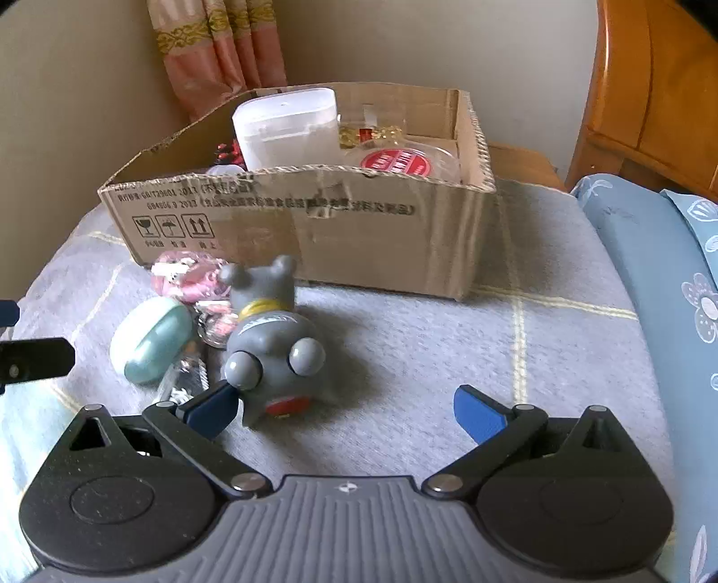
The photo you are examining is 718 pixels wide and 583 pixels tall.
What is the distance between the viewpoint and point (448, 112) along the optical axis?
0.310 meters

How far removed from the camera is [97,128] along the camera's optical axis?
429 mm

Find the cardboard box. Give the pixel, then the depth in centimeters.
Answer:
(359, 233), 16.7 centimeters

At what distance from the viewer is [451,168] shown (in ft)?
0.637

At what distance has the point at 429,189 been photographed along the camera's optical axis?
5.50 inches

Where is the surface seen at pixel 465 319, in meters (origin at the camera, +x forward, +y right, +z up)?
(0.186, 0.068, -0.007)

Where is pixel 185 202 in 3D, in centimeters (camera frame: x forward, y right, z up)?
(17.4, -9.5, 6.2)

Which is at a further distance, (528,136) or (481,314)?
(528,136)

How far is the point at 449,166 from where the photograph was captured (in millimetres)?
195

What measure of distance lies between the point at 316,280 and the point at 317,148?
8.2 centimetres

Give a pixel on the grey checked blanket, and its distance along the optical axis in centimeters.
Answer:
[448, 350], 17.4 centimeters

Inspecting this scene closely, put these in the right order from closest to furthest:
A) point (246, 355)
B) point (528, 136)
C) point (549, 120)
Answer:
point (246, 355)
point (549, 120)
point (528, 136)

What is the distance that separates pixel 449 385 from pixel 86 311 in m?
0.271

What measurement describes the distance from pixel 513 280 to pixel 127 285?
0.285 metres

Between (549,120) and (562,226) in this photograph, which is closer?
(562,226)

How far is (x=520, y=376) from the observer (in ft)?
0.524

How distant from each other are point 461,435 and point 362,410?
0.163 feet

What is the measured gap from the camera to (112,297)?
0.218m

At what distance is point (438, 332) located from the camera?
7.15 inches
